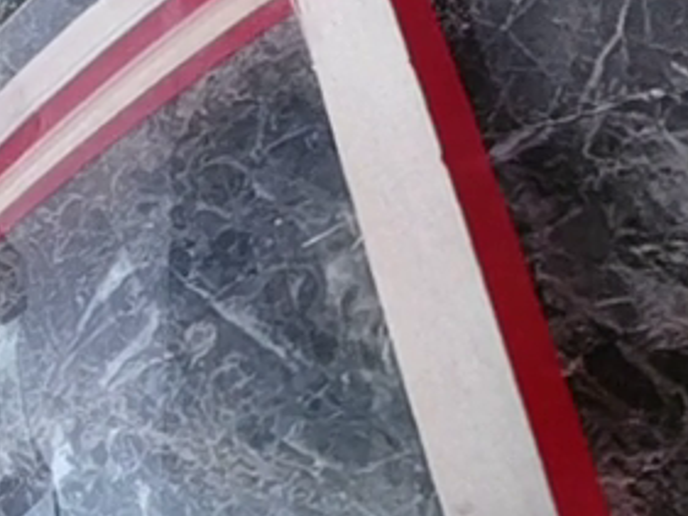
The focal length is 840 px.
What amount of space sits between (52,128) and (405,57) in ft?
0.33

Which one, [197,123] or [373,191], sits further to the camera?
[197,123]

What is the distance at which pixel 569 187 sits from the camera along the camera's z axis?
127mm

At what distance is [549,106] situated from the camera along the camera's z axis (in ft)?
0.43

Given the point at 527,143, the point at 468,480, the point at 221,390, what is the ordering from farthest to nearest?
the point at 221,390 → the point at 527,143 → the point at 468,480

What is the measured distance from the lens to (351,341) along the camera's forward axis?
0.474 feet

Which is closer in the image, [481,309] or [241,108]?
[481,309]

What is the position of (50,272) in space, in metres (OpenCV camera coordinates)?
(-0.072, 0.002, 0.199)

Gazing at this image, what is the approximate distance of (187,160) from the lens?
17.7 centimetres

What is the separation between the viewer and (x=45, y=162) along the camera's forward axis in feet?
0.64

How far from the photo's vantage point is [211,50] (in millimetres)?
173

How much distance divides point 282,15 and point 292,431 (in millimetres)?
82

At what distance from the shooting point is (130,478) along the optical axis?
0.17 meters

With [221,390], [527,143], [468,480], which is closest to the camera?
[468,480]

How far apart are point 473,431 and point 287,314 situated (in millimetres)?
56

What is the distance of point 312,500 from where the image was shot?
5.65 inches

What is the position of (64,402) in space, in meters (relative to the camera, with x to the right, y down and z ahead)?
(-0.066, 0.032, 0.188)

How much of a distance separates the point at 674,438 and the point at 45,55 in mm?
152

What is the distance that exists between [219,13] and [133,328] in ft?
0.22

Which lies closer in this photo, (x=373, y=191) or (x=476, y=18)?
(x=373, y=191)

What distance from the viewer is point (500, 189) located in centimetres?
13.3

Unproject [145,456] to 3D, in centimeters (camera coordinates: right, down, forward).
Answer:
(-4.2, 4.0, 17.0)

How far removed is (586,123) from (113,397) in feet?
0.37
